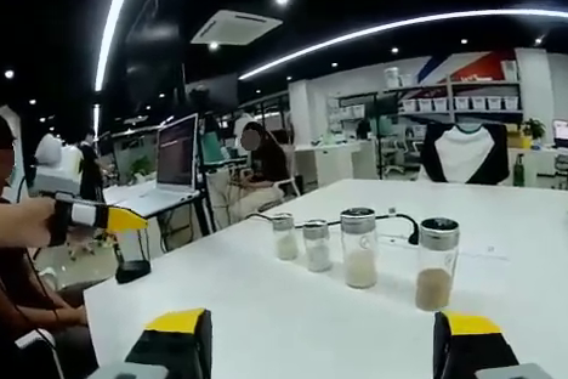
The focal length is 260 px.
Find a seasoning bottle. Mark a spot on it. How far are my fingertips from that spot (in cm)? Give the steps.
Where the fingertips would meet: pixel (342, 303), depth ≈ 12.8 cm
Seasoning bottle: pixel (358, 220), depth ≈ 37.3 cm
Forward = object depth - fingertip depth = 37.3 - 12.8 = 24.5 cm
Right of the fingertips ≈ 4.4 cm
Down from the fingertips ≈ -2.3 cm
Straight-line distance = √(forward² + right² + down²) = √(24.5² + 4.4² + (-2.3)²) = 25.0 cm
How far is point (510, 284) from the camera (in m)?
0.317
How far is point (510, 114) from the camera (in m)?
3.470
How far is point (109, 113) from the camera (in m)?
3.939
